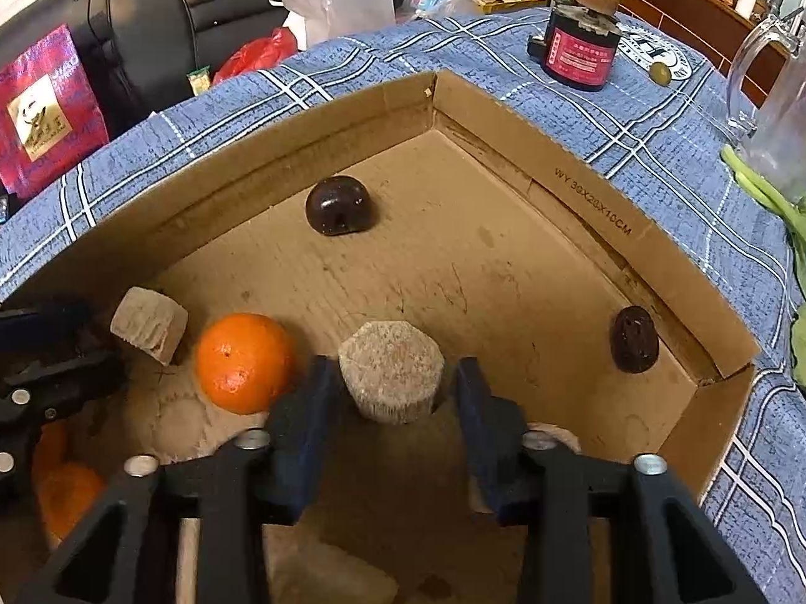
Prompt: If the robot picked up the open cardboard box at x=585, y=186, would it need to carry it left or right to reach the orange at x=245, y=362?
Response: left

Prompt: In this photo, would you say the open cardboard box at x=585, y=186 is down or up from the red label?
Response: down

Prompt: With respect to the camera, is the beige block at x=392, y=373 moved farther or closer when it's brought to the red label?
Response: farther

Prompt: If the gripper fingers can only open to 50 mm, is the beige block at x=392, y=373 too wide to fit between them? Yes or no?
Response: no

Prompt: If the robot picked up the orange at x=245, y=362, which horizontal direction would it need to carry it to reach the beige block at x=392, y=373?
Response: right

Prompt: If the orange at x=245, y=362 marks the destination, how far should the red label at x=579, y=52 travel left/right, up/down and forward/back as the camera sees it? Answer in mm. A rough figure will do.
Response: left: 179 mm, down: 183 mm and back: 116 mm

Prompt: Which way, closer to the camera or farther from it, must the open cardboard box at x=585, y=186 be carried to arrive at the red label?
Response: farther

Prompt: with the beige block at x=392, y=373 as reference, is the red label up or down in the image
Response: up

